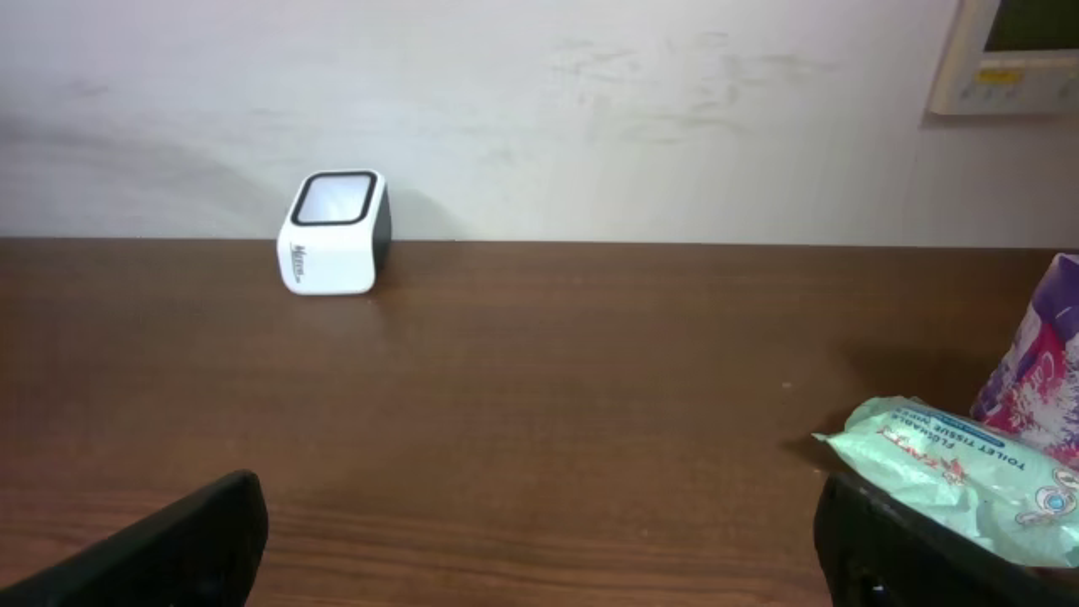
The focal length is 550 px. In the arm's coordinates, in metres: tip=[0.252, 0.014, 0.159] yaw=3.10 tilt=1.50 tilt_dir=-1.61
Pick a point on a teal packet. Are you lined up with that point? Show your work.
Teal packet: at (983, 483)
Going straight down, the gripper lands: below the picture
Offset right in the picture ≈ 0.223 m
Offset up in the picture ≈ 0.131 m
Picture right, in the arm's axes = (cos(yaw), sin(yaw)) = (cos(3.10), sin(3.10)) = (-0.999, 0.042)
Picture up, in the arm's axes = (-sin(yaw), cos(yaw)) = (-0.042, -0.999)
Move = offset right × picture right + offset up × picture up = 0.223 × (-0.999, 0.042) + 0.131 × (-0.042, -0.999) = (-0.228, -0.122) m
New position = tip + move = (0.252, 0.014) + (-0.228, -0.122) = (0.024, -0.108) m
Length of the move = √((-0.228)² + (-0.122)²) = 0.259 m
Lined up (within 0.02 m)? 0.259 ≥ 0.02, so no
